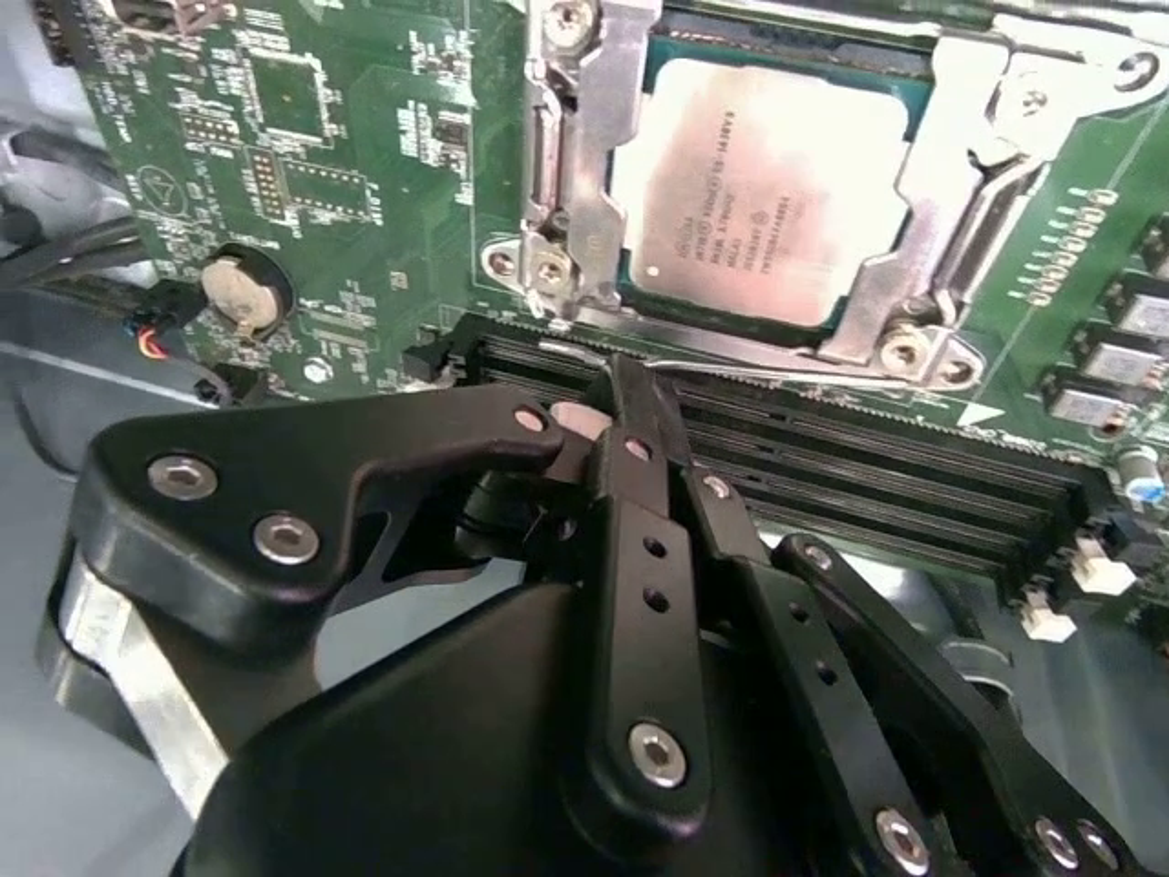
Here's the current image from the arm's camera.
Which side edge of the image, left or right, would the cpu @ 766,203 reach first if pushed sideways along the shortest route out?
right

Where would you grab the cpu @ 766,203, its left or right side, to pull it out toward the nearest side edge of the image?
right

